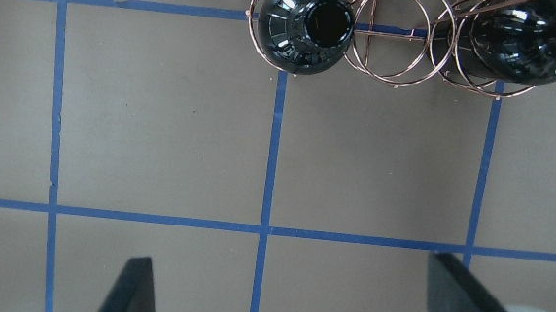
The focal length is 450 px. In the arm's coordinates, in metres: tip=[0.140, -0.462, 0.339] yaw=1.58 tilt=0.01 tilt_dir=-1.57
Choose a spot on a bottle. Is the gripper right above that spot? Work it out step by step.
Bottle: at (306, 19)
Where the gripper would land: (270, 121)
Error right in the image ≈ 0.016 m
Error up in the image ≈ 0.092 m
Image right, in the arm's axes = (cos(yaw), sin(yaw)) = (cos(1.58), sin(1.58)) = (-0.009, 1.000)
Image up, in the arm's axes = (-sin(yaw), cos(yaw)) = (-1.000, -0.009)
Move = error right × image right + error up × image up = 0.016 × (-0.009, 1.000) + 0.092 × (-1.000, -0.009) = (-0.092, 0.015) m
New position = tip + move = (0.140, -0.462) + (-0.092, 0.015) = (0.048, -0.447) m
Distance to move = √((-0.092)² + 0.015²) = 0.093 m
Lined up (within 0.02 m)? 0.093 ≥ 0.02, so no
